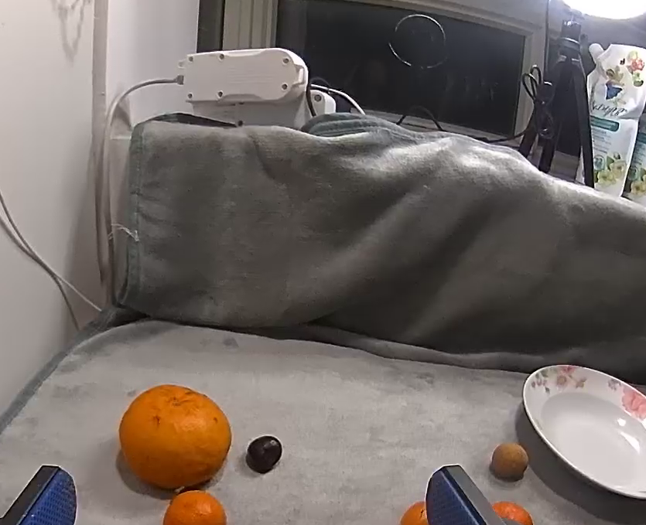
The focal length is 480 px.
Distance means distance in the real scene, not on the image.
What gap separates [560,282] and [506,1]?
0.927m

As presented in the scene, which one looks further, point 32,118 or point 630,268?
point 630,268

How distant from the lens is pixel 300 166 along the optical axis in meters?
0.416

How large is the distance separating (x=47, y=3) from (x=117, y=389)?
0.335 m

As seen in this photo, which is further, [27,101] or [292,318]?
[292,318]

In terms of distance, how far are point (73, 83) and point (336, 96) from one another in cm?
25.5

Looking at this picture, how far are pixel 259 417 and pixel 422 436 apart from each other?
130 mm

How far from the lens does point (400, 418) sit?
37.1 cm

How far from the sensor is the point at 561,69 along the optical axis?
0.489 m

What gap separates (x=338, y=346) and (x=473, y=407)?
14.4cm

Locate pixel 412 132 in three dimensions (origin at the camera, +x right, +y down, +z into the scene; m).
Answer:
(0.090, -0.128, 0.451)

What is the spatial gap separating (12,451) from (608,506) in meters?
0.451

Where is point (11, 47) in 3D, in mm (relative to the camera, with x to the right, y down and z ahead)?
(-220, -173, 274)

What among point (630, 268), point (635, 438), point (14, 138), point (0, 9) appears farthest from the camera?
point (630, 268)

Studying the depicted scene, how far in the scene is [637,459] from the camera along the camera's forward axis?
33.5 centimetres

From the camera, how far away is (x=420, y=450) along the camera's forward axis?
33.6 centimetres

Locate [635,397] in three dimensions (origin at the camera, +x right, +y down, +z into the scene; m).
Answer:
(0.324, 0.118, 0.394)

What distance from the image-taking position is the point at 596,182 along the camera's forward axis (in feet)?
1.974

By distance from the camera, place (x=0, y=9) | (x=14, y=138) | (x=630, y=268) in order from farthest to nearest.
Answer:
(x=630, y=268), (x=14, y=138), (x=0, y=9)

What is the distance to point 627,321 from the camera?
45.6 cm

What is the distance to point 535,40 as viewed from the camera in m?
1.058

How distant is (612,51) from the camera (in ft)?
1.840
